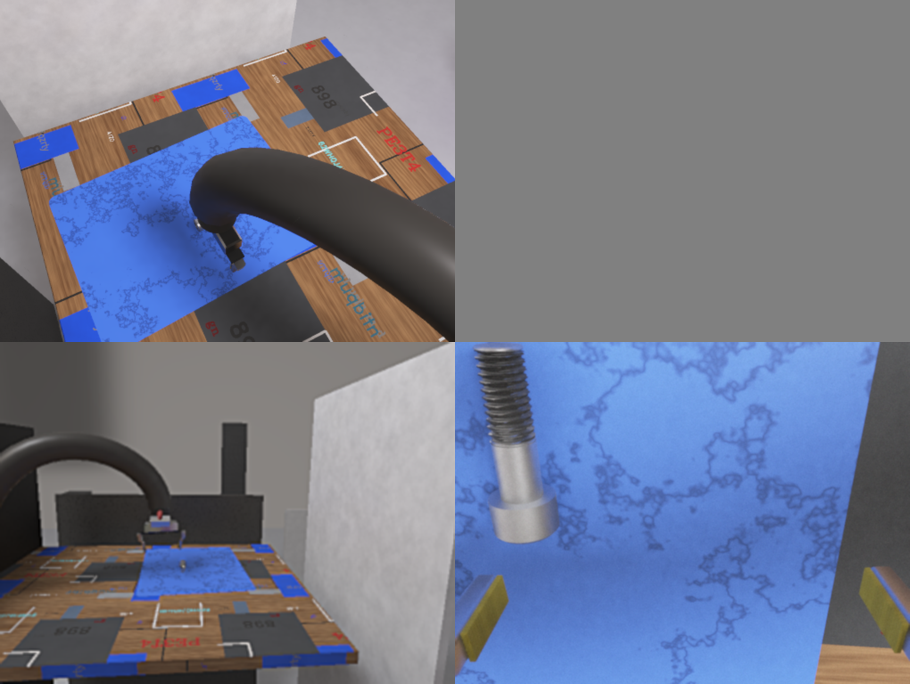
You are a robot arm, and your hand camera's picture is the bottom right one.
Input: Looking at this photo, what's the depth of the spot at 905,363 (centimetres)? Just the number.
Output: 15.1
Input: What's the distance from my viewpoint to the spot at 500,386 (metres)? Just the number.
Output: 0.141
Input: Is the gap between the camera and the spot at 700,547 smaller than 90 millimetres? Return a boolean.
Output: false
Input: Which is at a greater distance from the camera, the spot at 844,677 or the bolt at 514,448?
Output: spot at 844,677
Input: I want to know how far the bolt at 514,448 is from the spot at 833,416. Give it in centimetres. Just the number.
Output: 11.6
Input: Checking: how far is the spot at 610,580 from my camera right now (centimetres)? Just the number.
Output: 19.8
